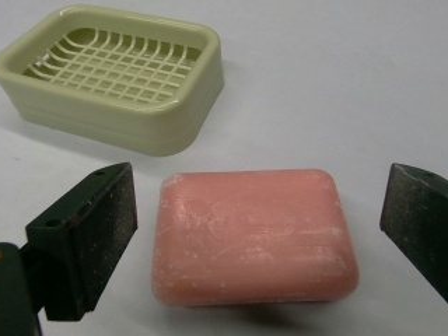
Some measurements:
[request] Looking at the pale green soap dish located at (108,74), would the pink soap bar have to come closer to the camera or go farther from it to end up there?
Options: farther | closer
[reply] farther
[request] Where the pale green soap dish located at (108,74) is the reference, is the pink soap bar right or left of it in the photo?
Options: left | right
[reply] right
[request] To get the pink soap bar onto the pale green soap dish located at (108,74), is the required image direction down or up?
Options: up | down
[reply] up
[request] Is the pink soap bar more than 3 centimeters wide from edge to edge?
Options: No | Yes
[reply] Yes
